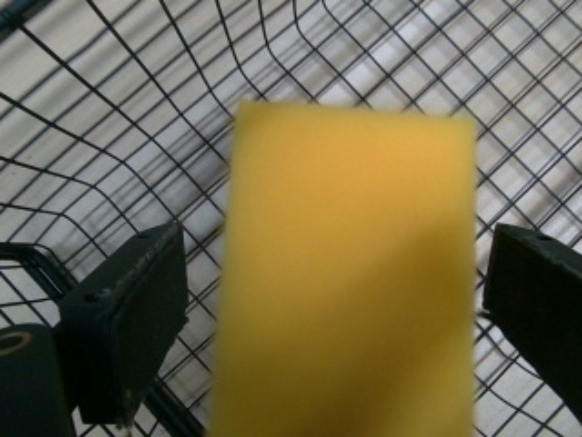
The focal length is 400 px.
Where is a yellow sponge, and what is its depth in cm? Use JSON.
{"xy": [346, 330], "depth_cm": 10.5}
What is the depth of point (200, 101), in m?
0.142
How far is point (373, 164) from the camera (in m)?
0.110
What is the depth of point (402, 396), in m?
0.103
